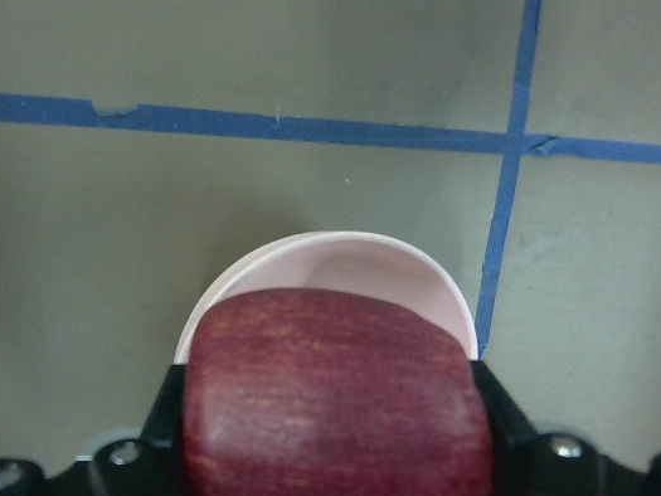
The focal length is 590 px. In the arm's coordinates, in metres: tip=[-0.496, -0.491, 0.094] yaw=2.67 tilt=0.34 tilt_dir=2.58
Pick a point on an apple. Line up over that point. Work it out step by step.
Apple: at (336, 422)
Spot straight below the gripper: (325, 392)
Gap right in the image: about -0.013 m
Gap up in the image: about 0.015 m, after correcting for the viewing angle (in raw pixels, the point is below the landing spot)
Image right, in the arm's axes = (cos(yaw), sin(yaw)) = (cos(2.67), sin(2.67)) = (-0.891, 0.454)
Image up, in the arm's axes = (-sin(yaw), cos(yaw)) = (-0.454, -0.891)
Move = gap right * image right + gap up * image up = -0.013 * (-0.891, 0.454) + 0.015 * (-0.454, -0.891) = (0.005, -0.019) m
Target = tip + move = (-0.496, -0.491) + (0.005, -0.019) = (-0.491, -0.510) m
Length of the move = sqrt(0.005^2 + (-0.019)^2) = 0.01965 m
Lined up before the move (within 0.02 m)? 0.01965 < 0.02, so yes
